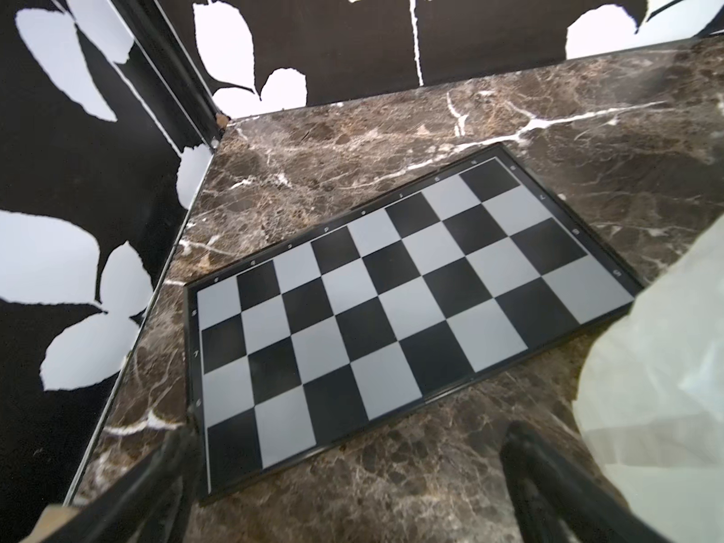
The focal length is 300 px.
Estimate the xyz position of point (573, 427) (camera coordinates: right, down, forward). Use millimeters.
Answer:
(116, 80, 176)

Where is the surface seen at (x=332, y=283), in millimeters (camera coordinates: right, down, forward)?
(-21, 8, 214)

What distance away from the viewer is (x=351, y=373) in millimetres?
182

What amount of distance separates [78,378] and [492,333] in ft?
1.117

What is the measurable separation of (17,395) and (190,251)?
15.9 centimetres

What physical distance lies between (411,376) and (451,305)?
4.8 cm

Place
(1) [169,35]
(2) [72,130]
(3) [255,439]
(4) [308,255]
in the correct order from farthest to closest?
(1) [169,35], (2) [72,130], (4) [308,255], (3) [255,439]

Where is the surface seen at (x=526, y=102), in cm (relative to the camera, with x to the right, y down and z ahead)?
(16.3, -15.9, 30.9)

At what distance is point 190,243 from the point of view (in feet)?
0.982

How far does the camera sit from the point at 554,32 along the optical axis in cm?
33.9

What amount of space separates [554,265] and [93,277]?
1.248 ft

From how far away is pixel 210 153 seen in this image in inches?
17.14

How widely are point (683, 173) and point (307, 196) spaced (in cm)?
30.3

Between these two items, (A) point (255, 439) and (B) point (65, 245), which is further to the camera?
(B) point (65, 245)

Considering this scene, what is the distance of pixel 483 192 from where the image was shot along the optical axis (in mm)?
229

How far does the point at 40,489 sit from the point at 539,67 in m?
0.583

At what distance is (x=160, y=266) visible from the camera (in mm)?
346

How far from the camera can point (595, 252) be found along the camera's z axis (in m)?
0.193

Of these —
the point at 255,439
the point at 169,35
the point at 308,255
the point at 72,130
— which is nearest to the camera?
the point at 255,439

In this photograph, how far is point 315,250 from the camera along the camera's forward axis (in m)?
0.231

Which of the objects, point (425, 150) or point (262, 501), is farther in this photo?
point (425, 150)

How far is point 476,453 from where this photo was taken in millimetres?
177

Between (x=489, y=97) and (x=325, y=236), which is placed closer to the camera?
(x=325, y=236)
